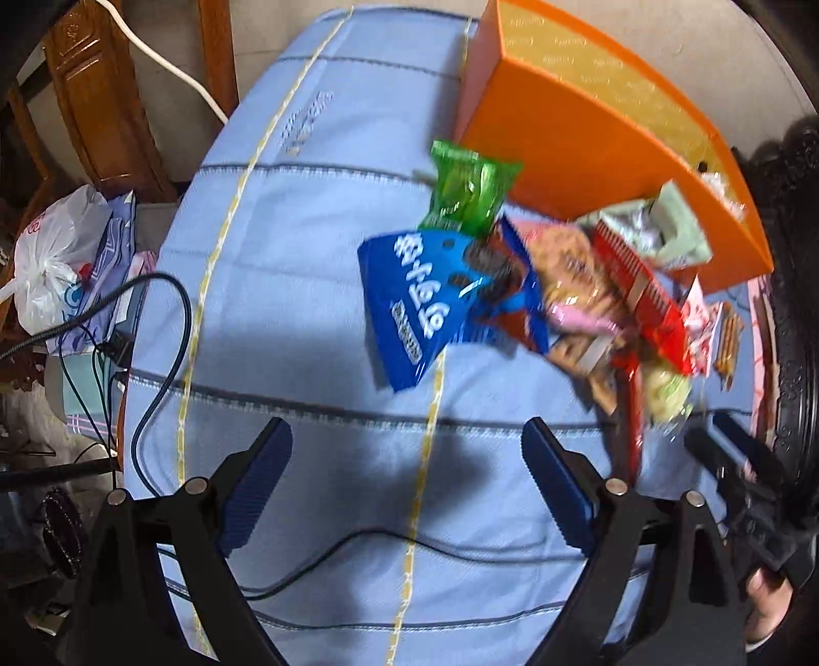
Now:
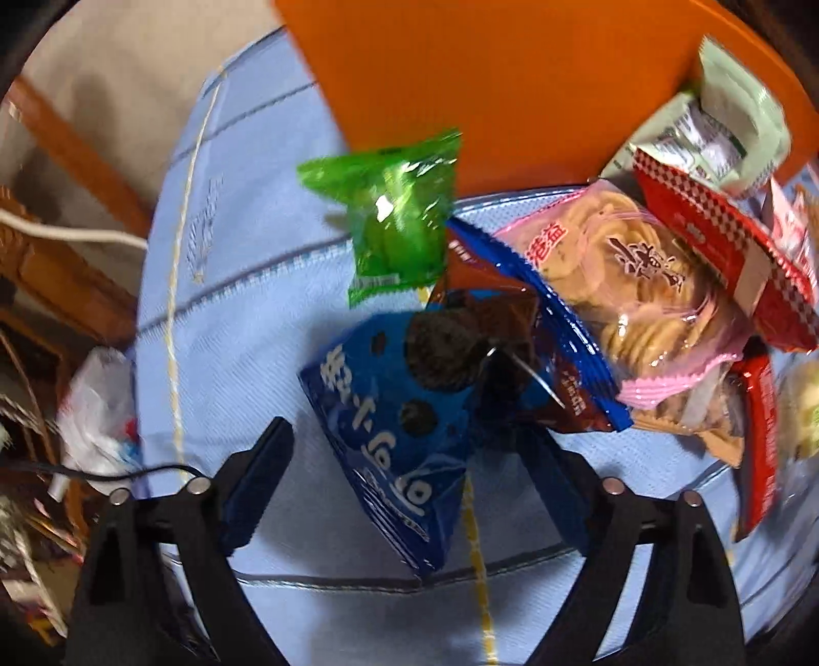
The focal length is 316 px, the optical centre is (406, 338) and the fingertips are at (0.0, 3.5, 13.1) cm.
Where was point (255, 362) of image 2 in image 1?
[324, 225]
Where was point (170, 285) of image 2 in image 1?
[258, 145]
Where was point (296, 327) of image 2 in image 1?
[367, 215]
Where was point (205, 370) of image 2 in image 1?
[272, 216]
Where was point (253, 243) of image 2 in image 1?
[351, 151]
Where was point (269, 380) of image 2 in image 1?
[330, 241]
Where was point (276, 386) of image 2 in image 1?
[333, 245]
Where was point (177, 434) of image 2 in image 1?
[214, 256]
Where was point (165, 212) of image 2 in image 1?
[264, 92]
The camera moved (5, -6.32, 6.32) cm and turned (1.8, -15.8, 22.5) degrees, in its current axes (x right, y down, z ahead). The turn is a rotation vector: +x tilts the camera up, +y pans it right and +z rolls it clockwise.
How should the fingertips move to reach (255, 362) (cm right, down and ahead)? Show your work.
In image 1: (324, 225)
Lens distortion: small
Without the rotation = (324, 225) rotated by (-1.8, 15.8, -22.5) degrees = (378, 262)
Shift in x = 378 - 255 = 123 px
Pixels from centre = 378 - 406 = -28 px
Depth = (focal length * move right - pixels from centre * move ahead) / shift = (316 * 5 - (-28) * 6.32) / 123 = (1580 - (-176.96)) / 123 = 1756.96 / 123 = 14.3 cm
Right of the camera ~ -7.4 cm
Down from the camera ~ 1.2 cm
From the fingertips = (right, down, depth) - fingertips = (-7.4, 1.2, 14.3) - (0.0, 3.5, 13.1) = (-7.4, -2.3, 1.2) cm
Between the fingers? no
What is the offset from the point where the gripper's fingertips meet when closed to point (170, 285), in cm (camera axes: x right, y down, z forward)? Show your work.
In image 1: (258, 145)
Lens distortion: large, but it mostly cancels out here
Without the rotation = (258, 145) rotated by (-1.8, 15.8, -22.5) degrees = (302, 224)
Shift in x = 302 - 170 = 132 px
Pixels from centre = 302 - 406 = -104 px
Depth = (focal length * move right - pixels from centre * move ahead) / shift = (316 * 5 - (-104) * 6.32) / 132 = (1580 - (-657.28)) / 132 = 2237.28 / 132 = 16.9 cm
Right of the camera ~ -16.1 cm
Down from the camera ~ -3.7 cm
From the fingertips = (right, down, depth) - fingertips = (-16.1, -3.7, 16.9) - (0.0, 3.5, 13.1) = (-16.1, -7.2, 3.8) cm
Between the fingers? no
